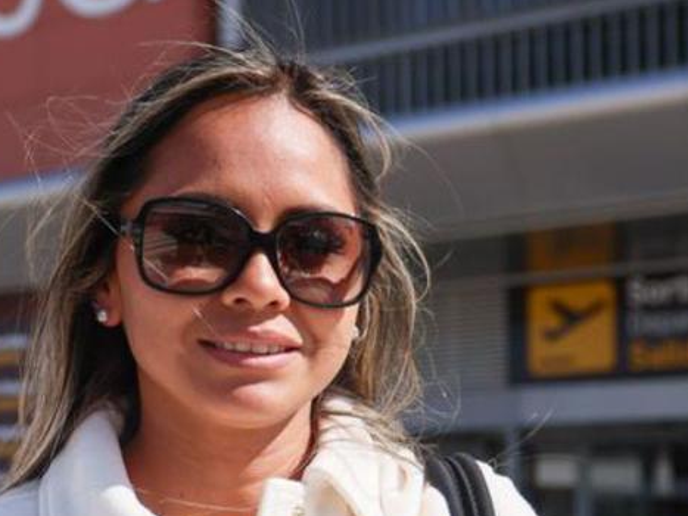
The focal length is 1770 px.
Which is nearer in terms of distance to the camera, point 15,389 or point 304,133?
point 304,133

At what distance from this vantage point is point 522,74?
1663 cm

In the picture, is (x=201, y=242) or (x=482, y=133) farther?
(x=482, y=133)

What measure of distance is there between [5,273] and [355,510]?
57.2ft

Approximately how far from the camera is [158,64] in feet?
7.09

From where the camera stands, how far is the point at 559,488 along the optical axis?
18152 mm

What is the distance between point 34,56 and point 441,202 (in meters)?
5.87

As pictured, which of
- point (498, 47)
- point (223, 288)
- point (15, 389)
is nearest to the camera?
point (223, 288)

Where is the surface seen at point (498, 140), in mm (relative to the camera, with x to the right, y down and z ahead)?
(1305, -987, 15071)

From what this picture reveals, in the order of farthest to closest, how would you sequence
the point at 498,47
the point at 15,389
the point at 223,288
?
1. the point at 498,47
2. the point at 15,389
3. the point at 223,288

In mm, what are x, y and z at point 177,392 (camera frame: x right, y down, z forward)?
(-162, 131, 1706)

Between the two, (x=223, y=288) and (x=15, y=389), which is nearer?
(x=223, y=288)

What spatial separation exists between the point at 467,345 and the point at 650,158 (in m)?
4.19

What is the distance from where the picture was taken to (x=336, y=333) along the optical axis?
178 cm

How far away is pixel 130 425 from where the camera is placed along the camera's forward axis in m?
1.90

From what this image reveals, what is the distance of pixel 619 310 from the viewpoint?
56.0 ft

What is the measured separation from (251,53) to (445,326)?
16.8m

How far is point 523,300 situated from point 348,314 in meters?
16.1

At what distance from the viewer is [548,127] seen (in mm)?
14691

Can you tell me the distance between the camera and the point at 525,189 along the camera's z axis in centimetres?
1529

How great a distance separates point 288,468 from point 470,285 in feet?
54.4

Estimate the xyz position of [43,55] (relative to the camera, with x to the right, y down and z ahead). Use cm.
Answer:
(-328, -221, 1927)

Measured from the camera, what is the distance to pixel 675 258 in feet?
55.2
